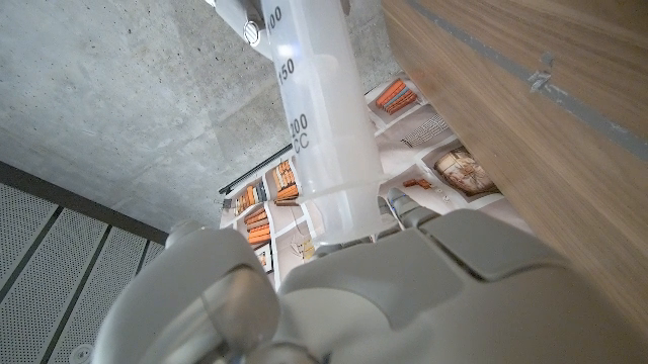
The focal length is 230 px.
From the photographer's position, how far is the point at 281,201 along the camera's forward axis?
31.79 inches

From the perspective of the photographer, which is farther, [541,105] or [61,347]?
[61,347]

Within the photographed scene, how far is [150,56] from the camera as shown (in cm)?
74.9

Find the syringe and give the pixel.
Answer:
(319, 131)

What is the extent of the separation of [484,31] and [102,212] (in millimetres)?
1640

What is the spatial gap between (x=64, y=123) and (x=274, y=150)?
797 mm

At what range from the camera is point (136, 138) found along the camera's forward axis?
944 mm

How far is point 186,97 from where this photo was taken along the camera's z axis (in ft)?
2.819

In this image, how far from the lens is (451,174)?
1.811ft

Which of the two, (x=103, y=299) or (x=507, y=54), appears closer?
(x=507, y=54)

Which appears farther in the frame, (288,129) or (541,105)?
(288,129)

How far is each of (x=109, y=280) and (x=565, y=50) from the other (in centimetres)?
160.5

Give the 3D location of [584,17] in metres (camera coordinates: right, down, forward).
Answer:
(0.234, -0.138, 0.198)

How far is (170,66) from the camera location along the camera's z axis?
779 millimetres

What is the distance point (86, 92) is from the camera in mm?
798

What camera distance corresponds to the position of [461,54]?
0.406m

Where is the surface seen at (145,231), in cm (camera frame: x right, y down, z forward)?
(-100.9, 23.2, 130.8)

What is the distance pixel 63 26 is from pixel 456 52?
1064 mm
